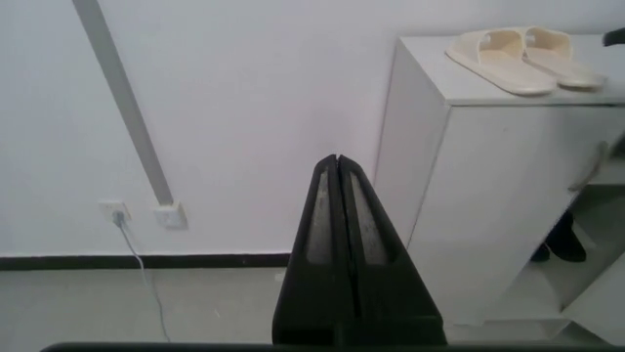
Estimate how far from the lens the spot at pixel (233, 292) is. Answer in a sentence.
Looking through the camera, the spot at pixel (233, 292) is about 1093 millimetres away.
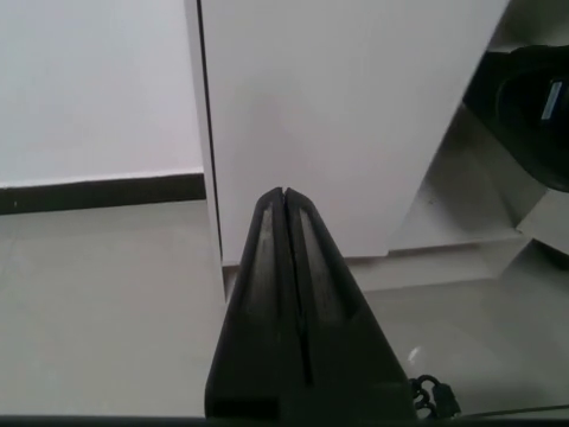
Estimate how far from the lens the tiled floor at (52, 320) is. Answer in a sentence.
Looking through the camera, the tiled floor at (52, 320) is about 664 millimetres away.
